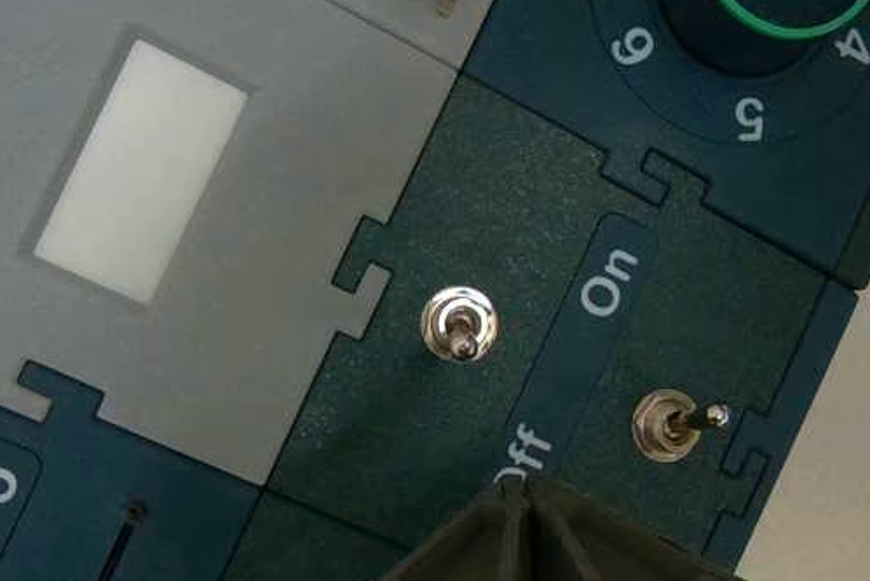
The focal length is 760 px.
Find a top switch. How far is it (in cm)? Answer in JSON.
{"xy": [459, 321], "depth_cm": 16.6}
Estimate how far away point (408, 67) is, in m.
0.161
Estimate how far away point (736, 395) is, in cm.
17.8
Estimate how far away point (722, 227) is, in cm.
17.5
